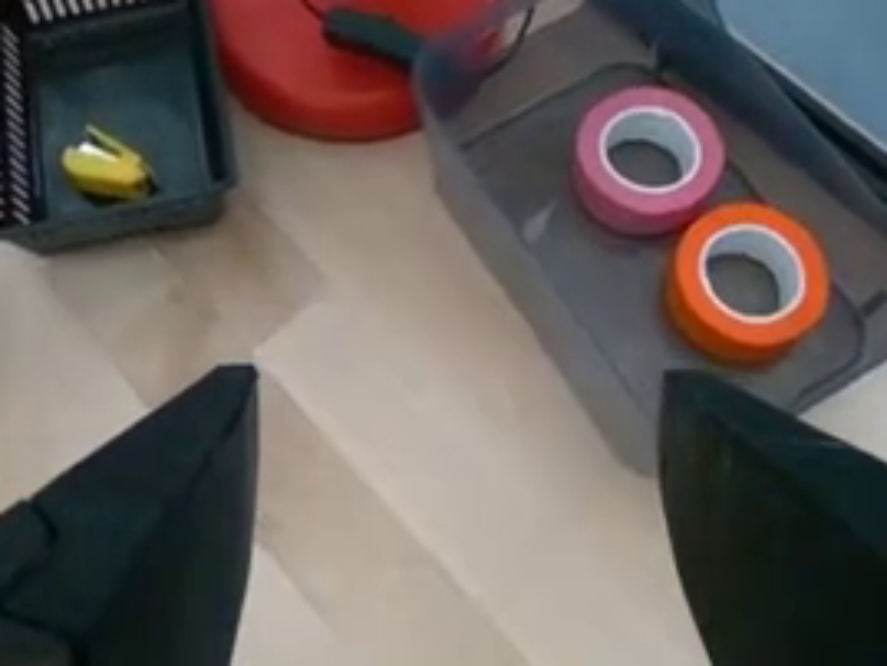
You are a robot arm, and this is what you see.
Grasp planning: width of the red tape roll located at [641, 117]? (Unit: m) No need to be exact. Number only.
0.06

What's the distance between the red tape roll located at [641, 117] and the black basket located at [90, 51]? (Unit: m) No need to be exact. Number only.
0.27

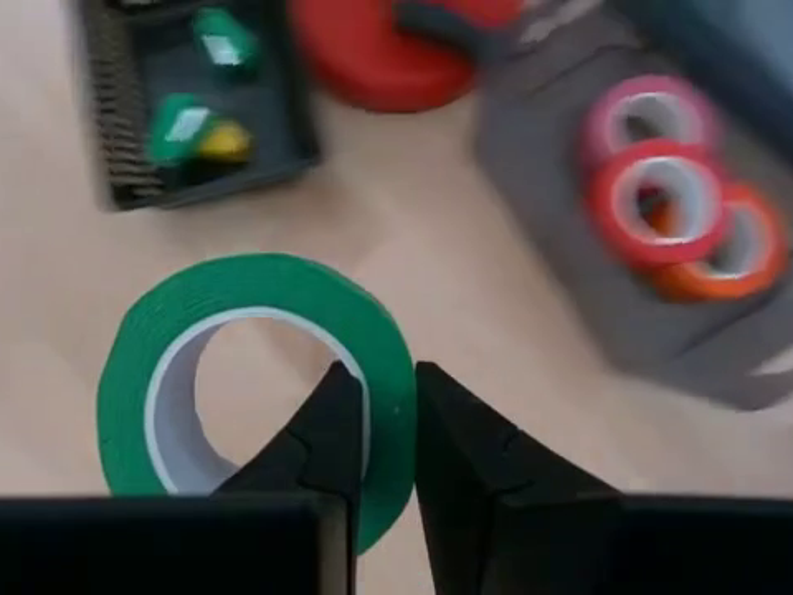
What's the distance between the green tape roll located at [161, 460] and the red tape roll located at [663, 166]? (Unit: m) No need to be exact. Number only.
0.27

